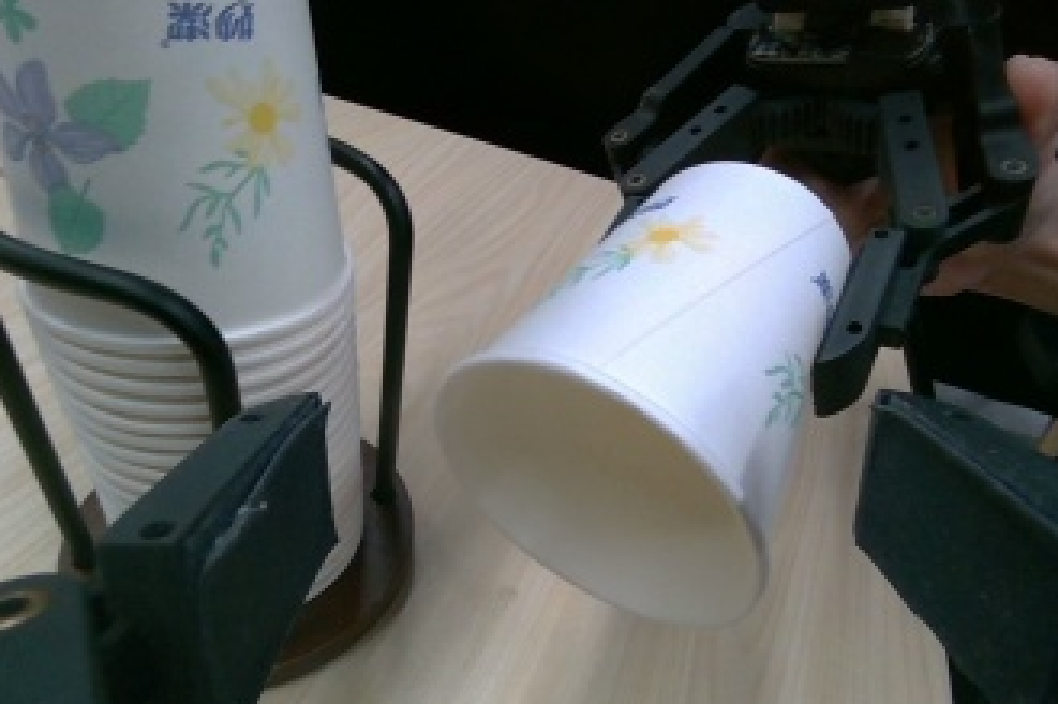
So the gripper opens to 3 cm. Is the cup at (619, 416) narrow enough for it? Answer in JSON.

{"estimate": false}

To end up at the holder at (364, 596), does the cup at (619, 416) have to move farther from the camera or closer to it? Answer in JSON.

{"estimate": "farther"}

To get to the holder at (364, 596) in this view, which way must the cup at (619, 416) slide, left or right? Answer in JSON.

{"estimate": "left"}

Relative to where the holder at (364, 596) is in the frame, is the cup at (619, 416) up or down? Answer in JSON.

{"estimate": "up"}

